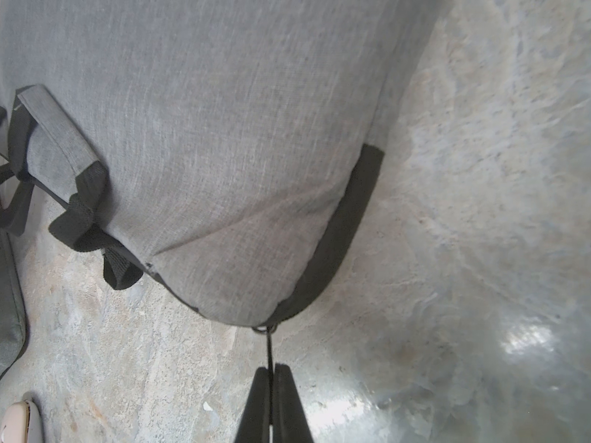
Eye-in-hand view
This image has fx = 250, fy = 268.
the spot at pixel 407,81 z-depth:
0.114 metres
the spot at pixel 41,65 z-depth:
0.163 metres
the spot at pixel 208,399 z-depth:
0.152 metres
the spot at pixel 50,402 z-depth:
0.228 metres
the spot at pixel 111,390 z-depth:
0.191 metres
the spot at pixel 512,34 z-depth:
0.107 metres
